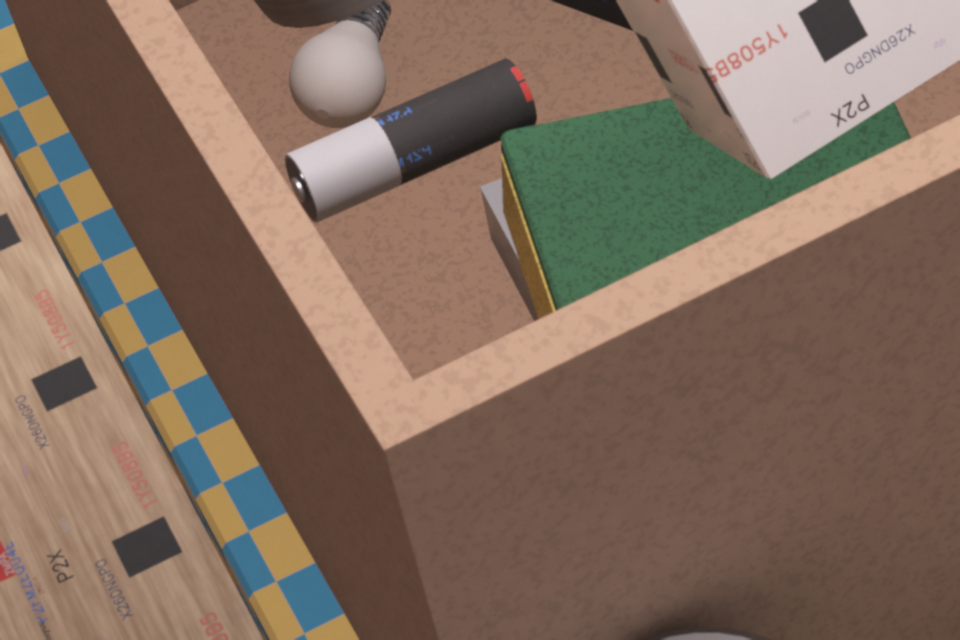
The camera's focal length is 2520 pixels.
### Which one's further back, the battery near (410,140) or the bulb near (342,70)? Answer in a sentence.
Between the battery near (410,140) and the bulb near (342,70), the object deeper in the scene is the bulb.

### how far away is the spot at (341,194) from the camera in this shot
Answer in a sentence.
The z-distance from the camera to the spot at (341,194) is 696 mm.

### Find out if the spot at (97,140) is farther than 2000 mm from the camera
(Y/N)
N.

### quick q: the spot at (784,631) under 300 mm from the cam? (Y/N)
N.

### The spot at (374,282) — depth? Answer in a sentence.
The estimated depth of the spot at (374,282) from the camera is 834 mm.

### Tell me if the spot at (550,72) is beyond 600 mm from the camera. (Y/N)
Y.

